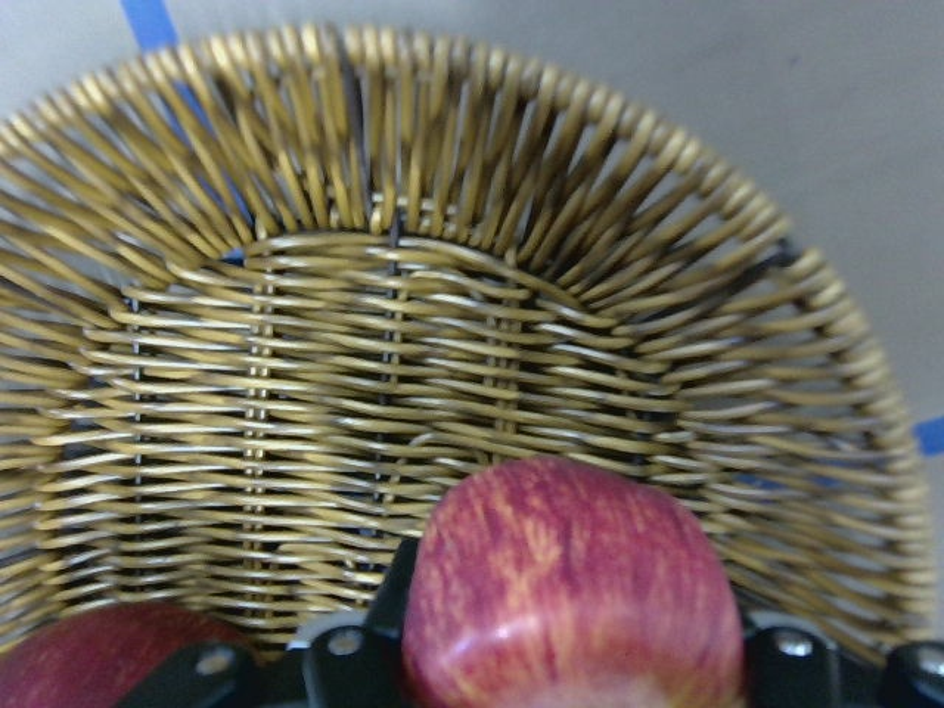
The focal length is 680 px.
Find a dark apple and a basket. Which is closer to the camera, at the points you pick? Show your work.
Dark apple: at (568, 589), depth ~ 10.3 cm
Basket: at (326, 272), depth ~ 18.4 cm
Depths: 10.3 < 18.4
Closer: dark apple
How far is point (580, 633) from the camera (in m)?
0.099
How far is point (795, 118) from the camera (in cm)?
18.7
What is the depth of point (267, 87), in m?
0.148
